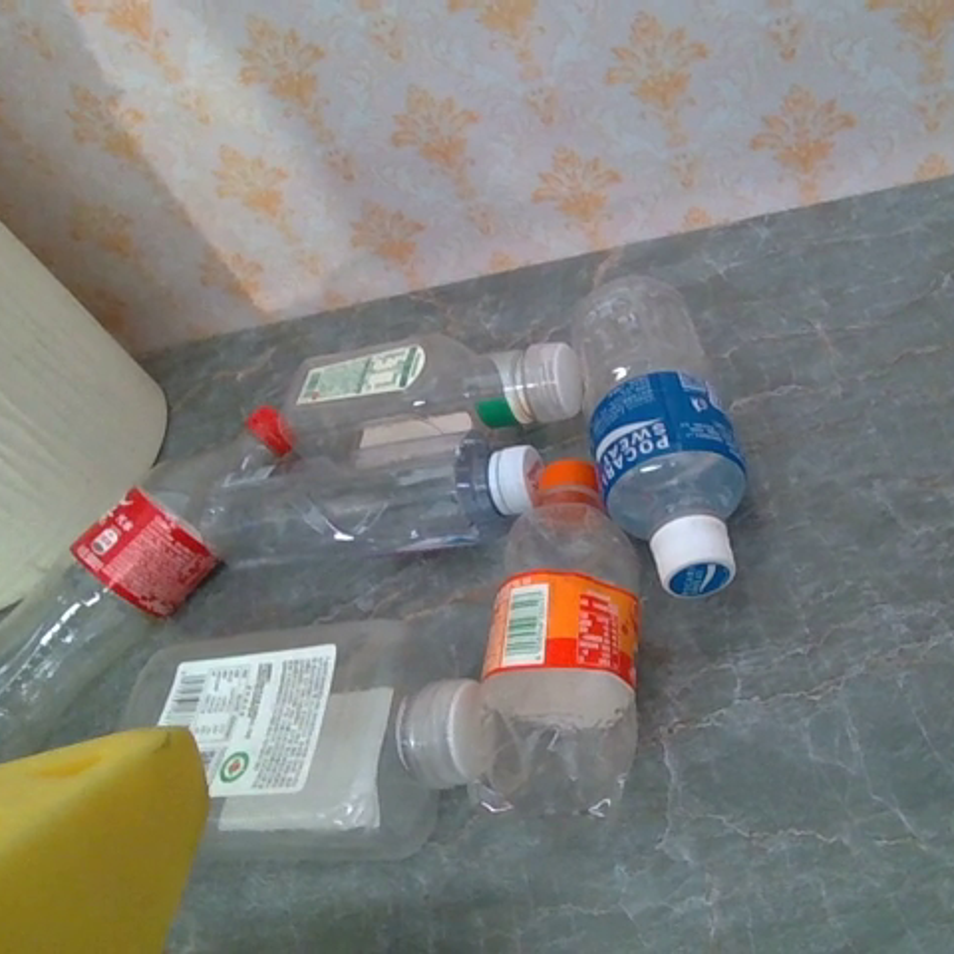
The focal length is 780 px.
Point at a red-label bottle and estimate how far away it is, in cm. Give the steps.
Location: (144, 555)
Endpoints: (106, 517), (186, 597)
Size in the image = sqrt((186 - 106)^2 + (597 - 517)^2) = 113 px
Real size: about 5.9 cm
Distance from the camera = focal length * real size / size in the image = 780 * 5.9 / 113 = 40.7 cm
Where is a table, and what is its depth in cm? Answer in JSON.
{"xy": [937, 517], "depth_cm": 32.2}
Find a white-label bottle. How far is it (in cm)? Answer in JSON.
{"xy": [271, 726], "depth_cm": 31.0}
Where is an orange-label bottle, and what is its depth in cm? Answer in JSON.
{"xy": [563, 658], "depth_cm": 27.8}
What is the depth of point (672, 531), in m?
0.306
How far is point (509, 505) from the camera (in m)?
0.364
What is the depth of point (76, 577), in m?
0.405
